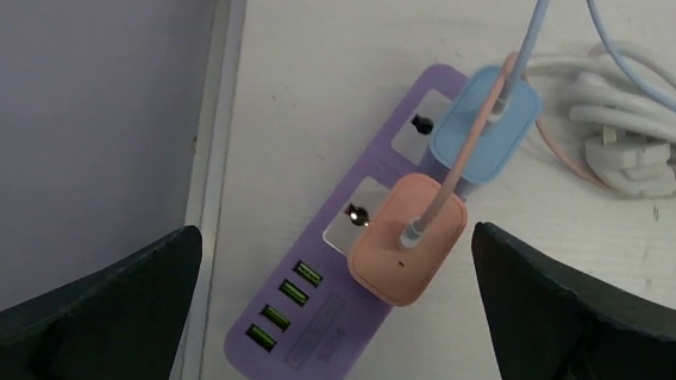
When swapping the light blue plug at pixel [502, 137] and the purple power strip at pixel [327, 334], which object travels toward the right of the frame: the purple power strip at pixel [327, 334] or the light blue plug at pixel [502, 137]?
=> the purple power strip
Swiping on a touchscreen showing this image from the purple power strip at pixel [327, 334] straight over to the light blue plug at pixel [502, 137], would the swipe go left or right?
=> right
